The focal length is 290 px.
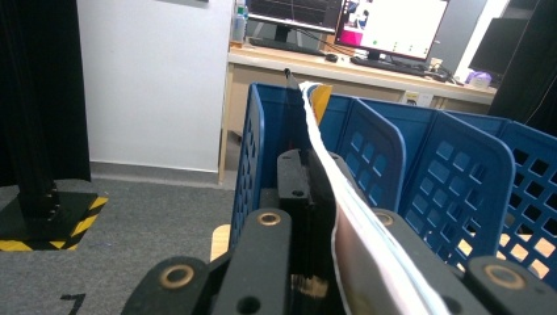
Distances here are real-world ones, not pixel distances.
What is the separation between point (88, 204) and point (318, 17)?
5.114 ft

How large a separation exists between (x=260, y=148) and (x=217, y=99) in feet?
4.346

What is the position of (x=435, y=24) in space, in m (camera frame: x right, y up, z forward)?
(0.952, 0.813, 1.724)

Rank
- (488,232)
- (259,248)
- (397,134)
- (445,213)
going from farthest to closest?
(445,213) → (488,232) → (397,134) → (259,248)

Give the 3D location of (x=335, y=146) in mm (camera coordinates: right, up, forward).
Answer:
(49, 10, 247)

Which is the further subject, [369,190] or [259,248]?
[369,190]

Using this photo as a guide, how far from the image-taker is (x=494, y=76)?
185.6 centimetres

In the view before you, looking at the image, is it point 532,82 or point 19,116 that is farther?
point 532,82

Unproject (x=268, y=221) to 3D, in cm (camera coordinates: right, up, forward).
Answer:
(-0.3, -1.6, 7.4)

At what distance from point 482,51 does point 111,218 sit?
2.606 meters

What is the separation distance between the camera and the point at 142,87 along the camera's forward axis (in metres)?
1.330

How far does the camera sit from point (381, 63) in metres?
1.749

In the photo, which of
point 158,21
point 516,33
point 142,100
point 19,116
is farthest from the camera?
point 516,33

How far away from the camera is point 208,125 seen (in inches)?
57.76

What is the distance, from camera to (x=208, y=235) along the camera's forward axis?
1.257 m

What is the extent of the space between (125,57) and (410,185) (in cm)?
135.8

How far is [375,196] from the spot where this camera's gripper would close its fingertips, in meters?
0.095

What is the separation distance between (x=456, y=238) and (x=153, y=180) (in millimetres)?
1548

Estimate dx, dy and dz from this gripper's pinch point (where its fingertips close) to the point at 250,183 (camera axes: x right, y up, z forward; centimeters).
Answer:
(-2.8, -0.9, 6.6)

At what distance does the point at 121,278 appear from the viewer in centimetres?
100.2

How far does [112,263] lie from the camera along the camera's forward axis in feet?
3.447

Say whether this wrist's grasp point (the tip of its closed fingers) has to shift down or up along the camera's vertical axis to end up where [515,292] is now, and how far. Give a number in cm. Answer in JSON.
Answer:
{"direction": "down", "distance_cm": 1.7}

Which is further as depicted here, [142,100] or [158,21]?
[142,100]

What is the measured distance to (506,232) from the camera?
0.263m

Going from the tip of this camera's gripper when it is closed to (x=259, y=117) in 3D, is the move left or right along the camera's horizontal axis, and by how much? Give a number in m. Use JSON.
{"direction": "left", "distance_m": 0.020}

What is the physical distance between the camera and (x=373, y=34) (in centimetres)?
172.4

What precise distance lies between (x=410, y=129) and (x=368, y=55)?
5.824 feet
